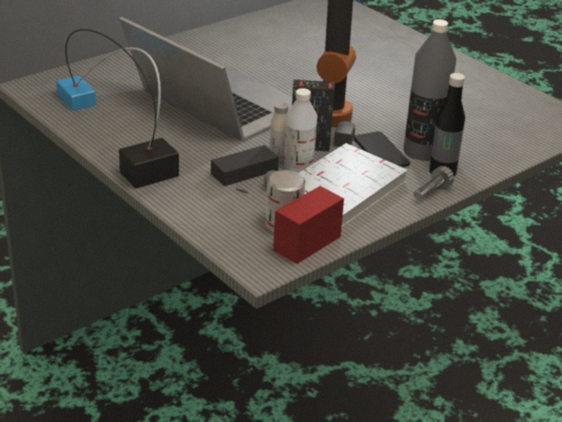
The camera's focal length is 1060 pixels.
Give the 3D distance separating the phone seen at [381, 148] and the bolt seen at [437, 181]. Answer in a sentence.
As the crow flies, the phone seen at [381, 148] to the bolt seen at [437, 181] is 0.6ft.

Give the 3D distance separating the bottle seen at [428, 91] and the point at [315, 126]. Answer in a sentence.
As the crow flies, the bottle seen at [428, 91] to the point at [315, 126] is 0.8ft.

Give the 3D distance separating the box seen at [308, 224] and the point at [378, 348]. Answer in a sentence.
As the crow flies, the box seen at [308, 224] to the point at [378, 348] is 4.0ft.

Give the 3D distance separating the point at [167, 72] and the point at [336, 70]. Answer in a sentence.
As the crow flies, the point at [167, 72] to the point at [336, 70] is 1.3ft.

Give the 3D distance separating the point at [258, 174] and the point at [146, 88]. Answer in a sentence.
As the crow flies, the point at [258, 174] to the point at [146, 88] is 1.5ft.

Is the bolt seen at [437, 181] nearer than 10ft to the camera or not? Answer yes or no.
Yes

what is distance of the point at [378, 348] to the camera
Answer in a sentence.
The distance from the camera to the point at [378, 348] is 10.2ft.

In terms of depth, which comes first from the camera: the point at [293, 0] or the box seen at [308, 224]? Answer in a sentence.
In the comparison between the point at [293, 0] and the box seen at [308, 224], the closer to the camera is the box seen at [308, 224].

